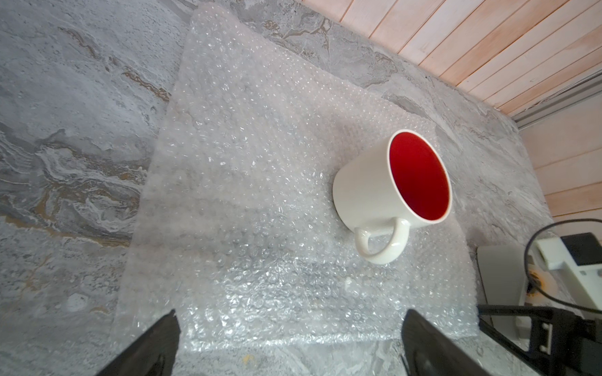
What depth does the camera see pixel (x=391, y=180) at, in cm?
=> 19.8 cm
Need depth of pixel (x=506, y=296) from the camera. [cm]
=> 31.3 cm
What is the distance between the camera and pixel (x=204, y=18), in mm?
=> 248 mm
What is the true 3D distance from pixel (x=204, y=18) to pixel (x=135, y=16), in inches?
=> 2.6 in
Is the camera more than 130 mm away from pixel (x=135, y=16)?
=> yes
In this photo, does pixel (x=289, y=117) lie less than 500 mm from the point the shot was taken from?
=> yes
